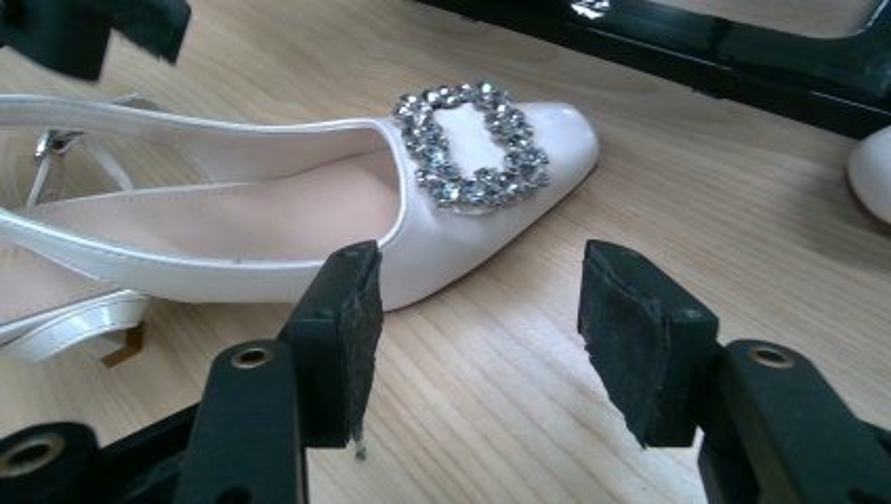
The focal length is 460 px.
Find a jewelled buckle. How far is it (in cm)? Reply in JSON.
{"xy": [478, 194], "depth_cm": 13.9}
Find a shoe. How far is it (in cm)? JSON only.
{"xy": [320, 185], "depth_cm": 19.6}
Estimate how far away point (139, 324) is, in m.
0.196
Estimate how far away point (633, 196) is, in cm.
17.1
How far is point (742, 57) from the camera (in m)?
0.176
